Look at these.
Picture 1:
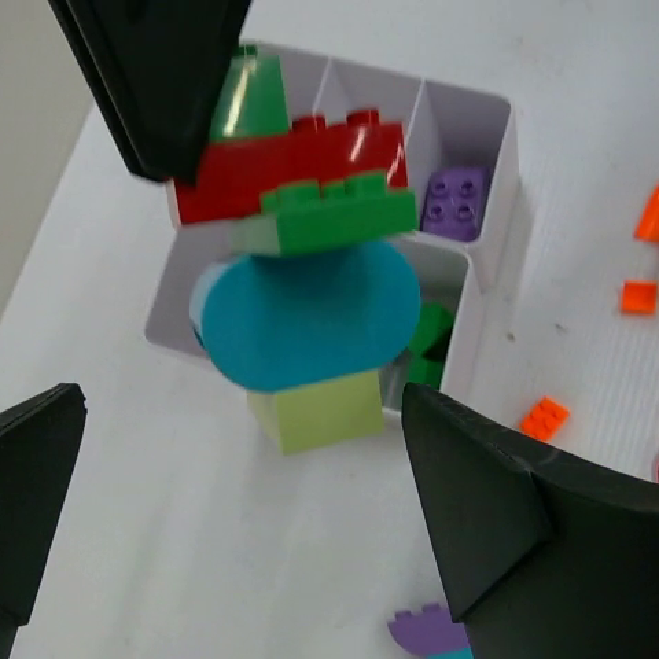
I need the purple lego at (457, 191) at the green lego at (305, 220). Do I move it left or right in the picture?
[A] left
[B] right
A
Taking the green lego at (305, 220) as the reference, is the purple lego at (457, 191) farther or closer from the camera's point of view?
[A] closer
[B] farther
B
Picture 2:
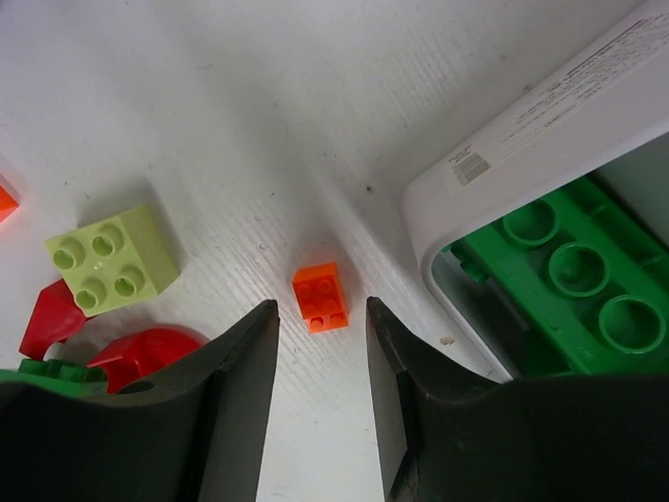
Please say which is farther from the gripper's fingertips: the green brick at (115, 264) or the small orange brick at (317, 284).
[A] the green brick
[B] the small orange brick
A
